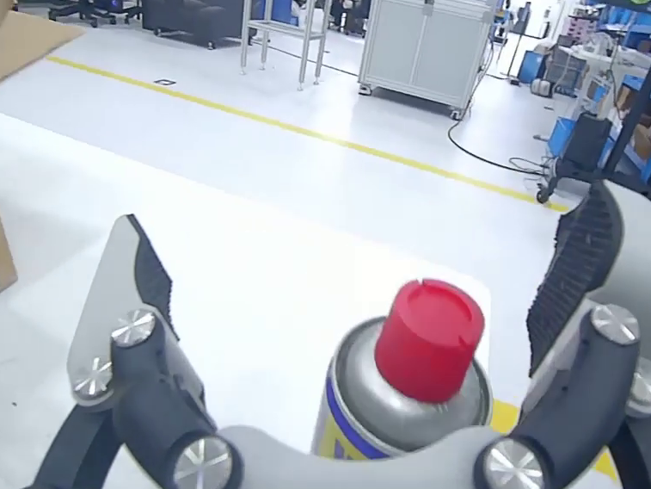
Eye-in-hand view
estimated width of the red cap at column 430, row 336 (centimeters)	3
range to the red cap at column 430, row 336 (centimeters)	14
